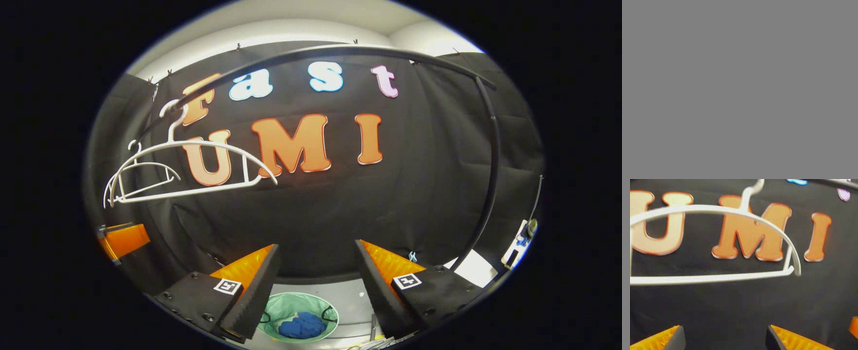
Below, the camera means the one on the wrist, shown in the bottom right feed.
farther-by the spot at (816,282) vs the spot at (795,225) (centimeters):
11
distance the black cloth wall at (707,310) to the spot at (795,225) (centimeters):
58
depth of the black cloth wall at (707,310) (centimeters):
76
distance between the spot at (839,244) and the spot at (657,312) (centimeters):
92
